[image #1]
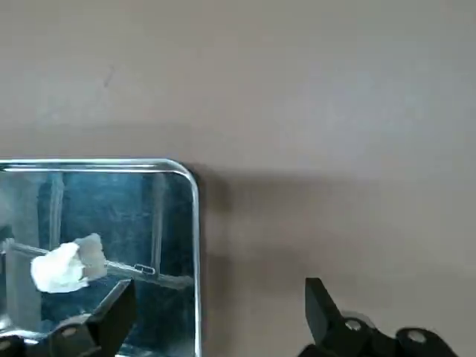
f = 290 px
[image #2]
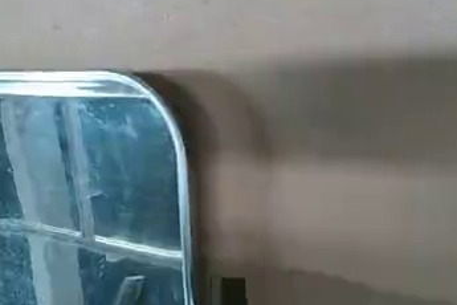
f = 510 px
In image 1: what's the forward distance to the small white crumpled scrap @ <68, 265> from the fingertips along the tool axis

Approximately 10.0 cm

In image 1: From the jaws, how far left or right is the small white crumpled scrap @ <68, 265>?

Left 14.6 cm

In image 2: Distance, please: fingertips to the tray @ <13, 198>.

Approximately 10.4 cm

